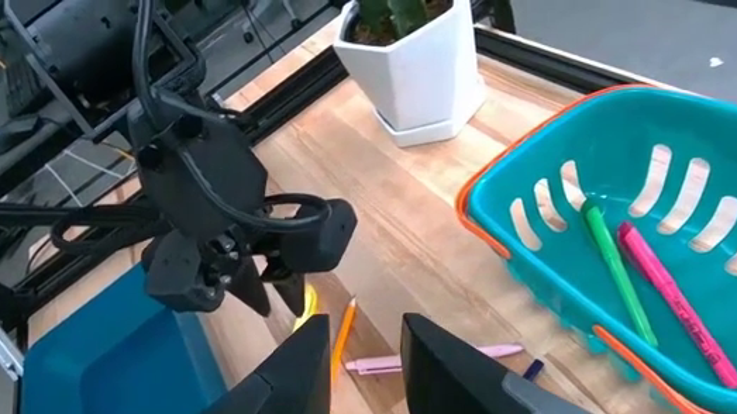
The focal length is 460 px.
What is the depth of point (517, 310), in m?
0.375
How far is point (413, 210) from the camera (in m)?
0.485
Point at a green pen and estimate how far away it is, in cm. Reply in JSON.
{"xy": [592, 216], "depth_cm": 37.5}
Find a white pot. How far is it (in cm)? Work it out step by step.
Position in the image: (417, 78)
Endpoints: (353, 77), (477, 59)
Size in pixels = sqrt((477 - 353)^2 + (77 - 59)^2) = 125 px
Real size ≈ 13.2 cm
Distance from the camera = focal length * real size / size in pixels = 460 * 13.2 / 125 = 48.6 cm
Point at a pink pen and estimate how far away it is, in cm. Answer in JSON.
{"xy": [636, 247], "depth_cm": 34.8}
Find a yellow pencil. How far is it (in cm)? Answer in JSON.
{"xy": [351, 307], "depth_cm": 44.1}
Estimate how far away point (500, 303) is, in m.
0.385
